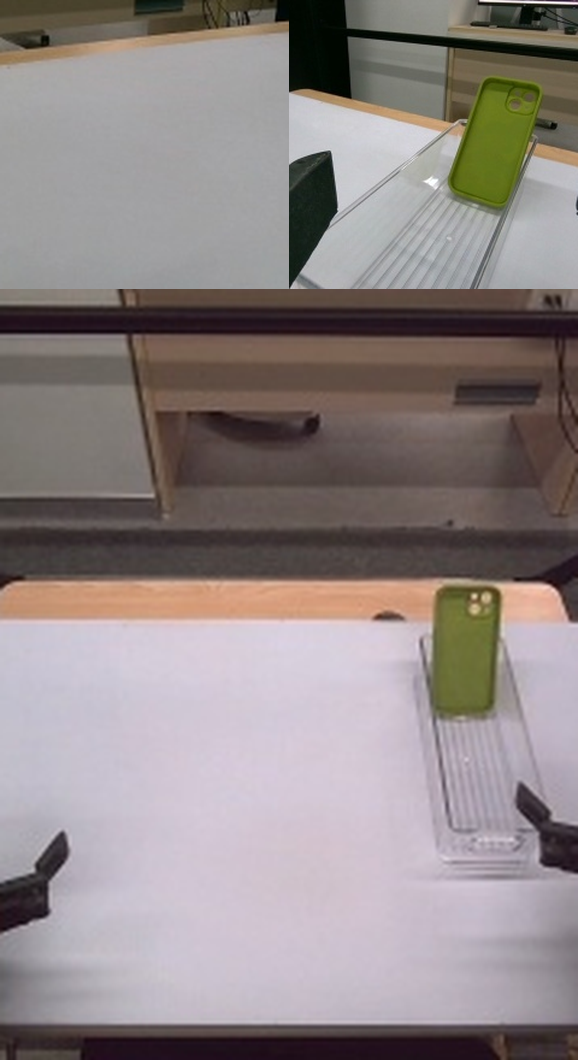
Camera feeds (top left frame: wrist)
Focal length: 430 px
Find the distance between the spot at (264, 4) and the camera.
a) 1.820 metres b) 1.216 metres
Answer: a
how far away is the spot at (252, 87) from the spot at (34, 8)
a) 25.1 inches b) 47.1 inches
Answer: b
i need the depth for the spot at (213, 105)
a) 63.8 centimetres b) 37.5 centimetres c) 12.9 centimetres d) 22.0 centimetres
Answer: b
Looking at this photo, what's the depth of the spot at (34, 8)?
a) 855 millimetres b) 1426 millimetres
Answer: b
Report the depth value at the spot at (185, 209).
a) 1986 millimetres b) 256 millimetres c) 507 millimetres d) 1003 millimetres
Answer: b
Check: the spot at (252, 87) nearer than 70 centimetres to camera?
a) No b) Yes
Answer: b
